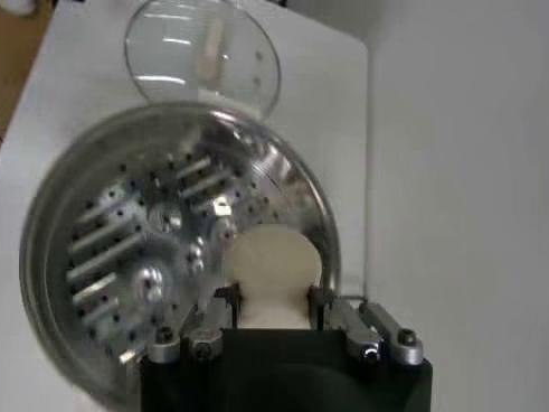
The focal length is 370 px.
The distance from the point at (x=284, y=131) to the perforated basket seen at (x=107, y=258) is 410 mm.
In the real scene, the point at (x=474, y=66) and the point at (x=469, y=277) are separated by 306 mm, point to point.
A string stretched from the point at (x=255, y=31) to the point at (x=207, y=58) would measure 170 mm.
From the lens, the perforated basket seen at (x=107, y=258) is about 361 mm away.
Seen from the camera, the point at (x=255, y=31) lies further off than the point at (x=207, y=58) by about 120 mm.
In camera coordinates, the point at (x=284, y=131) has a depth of 676 mm.
